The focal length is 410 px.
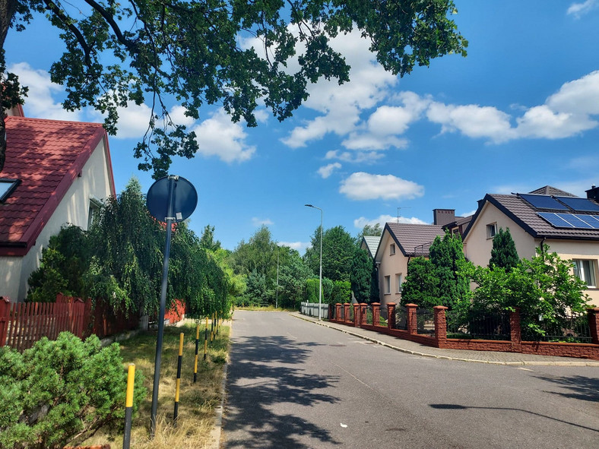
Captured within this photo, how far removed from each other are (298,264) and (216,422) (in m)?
54.0

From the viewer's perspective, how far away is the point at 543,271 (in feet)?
48.6

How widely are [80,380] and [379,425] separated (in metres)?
3.91

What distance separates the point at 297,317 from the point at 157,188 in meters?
34.0

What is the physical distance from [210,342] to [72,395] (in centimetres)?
1070

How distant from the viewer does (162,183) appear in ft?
18.0

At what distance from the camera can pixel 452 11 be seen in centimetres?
769

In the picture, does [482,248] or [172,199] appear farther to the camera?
[482,248]

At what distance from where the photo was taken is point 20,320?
721cm

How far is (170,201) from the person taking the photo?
5.44 m

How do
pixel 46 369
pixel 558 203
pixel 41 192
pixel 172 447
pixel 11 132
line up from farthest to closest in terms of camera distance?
pixel 558 203
pixel 11 132
pixel 41 192
pixel 172 447
pixel 46 369

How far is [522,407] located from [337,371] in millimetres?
4336

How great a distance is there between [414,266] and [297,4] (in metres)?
15.8

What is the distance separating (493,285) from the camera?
15.1 m

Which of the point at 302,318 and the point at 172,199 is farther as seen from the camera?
the point at 302,318

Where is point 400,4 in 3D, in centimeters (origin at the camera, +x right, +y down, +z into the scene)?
(195, -423, 796)

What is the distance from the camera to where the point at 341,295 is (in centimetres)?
3581

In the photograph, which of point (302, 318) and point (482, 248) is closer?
point (482, 248)

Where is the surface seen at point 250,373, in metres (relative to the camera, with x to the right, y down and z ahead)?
(-1.14, 3.47, 9.66)

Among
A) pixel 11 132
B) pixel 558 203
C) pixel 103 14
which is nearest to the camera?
pixel 103 14

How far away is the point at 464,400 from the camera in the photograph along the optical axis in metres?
7.25

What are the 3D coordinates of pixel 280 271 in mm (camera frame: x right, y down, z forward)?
(-2924, 7108, 62531)

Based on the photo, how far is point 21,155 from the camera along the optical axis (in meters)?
13.1
